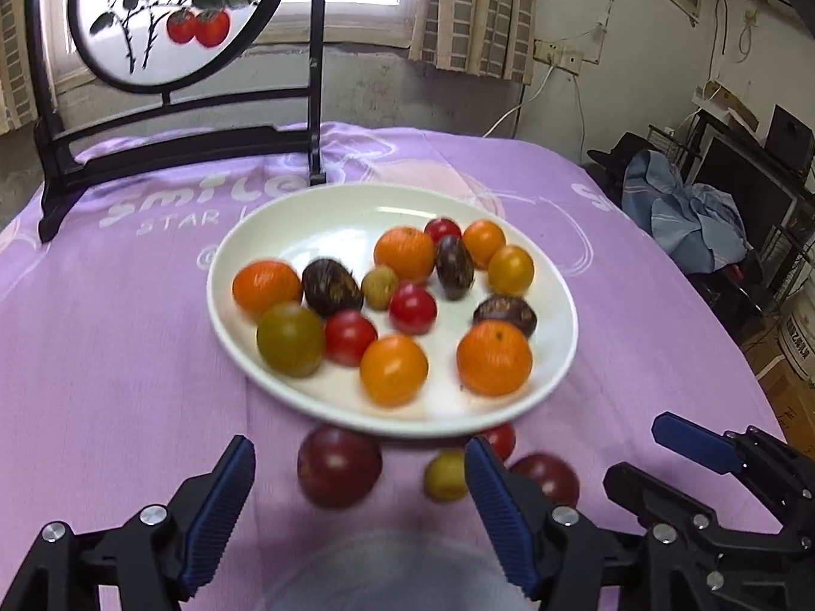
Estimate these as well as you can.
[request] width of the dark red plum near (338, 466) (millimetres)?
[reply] 37 mm
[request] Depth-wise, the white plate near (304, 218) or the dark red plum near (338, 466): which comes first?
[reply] the dark red plum
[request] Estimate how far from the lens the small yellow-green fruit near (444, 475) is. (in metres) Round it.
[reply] 0.16 m
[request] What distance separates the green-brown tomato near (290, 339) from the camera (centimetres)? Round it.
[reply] 19 cm
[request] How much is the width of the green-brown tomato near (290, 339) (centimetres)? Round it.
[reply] 4 cm
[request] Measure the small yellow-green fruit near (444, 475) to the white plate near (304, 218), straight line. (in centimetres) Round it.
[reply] 23 cm
